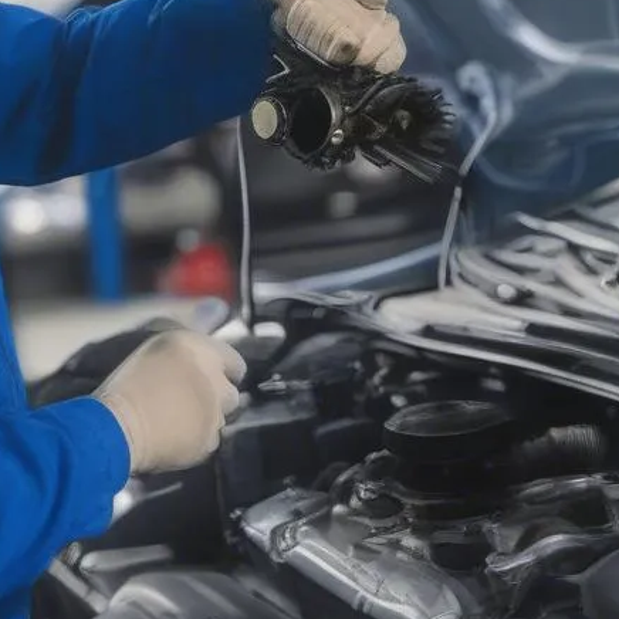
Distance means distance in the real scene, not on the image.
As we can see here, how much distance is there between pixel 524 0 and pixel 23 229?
158 inches

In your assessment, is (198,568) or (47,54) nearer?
(47,54)

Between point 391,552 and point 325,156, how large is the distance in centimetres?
51

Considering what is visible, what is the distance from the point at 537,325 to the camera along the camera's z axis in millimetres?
2052

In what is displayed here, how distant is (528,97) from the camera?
2305 millimetres

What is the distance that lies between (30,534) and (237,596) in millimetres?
958

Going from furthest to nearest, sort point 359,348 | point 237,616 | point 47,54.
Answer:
point 359,348
point 237,616
point 47,54

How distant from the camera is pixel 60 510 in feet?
3.74

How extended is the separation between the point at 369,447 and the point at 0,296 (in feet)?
3.09

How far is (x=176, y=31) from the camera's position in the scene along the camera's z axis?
1.62 meters

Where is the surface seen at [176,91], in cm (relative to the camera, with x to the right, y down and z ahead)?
(-14, -23, 164)

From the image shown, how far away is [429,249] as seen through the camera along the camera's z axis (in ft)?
8.74

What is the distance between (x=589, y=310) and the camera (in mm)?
2113

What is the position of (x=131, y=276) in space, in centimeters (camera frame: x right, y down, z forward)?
(-69, -13, 619)

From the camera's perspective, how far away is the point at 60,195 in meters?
6.05

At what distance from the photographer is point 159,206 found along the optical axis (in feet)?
20.1

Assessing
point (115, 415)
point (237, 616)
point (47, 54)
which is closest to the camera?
point (115, 415)

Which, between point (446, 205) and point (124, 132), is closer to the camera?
point (124, 132)

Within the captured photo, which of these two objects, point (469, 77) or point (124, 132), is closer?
point (124, 132)

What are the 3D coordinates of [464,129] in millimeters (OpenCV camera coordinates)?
(235, -272, 2386)

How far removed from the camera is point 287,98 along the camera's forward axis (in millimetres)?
1540

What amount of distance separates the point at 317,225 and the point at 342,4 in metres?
3.17

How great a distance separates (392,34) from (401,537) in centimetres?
62
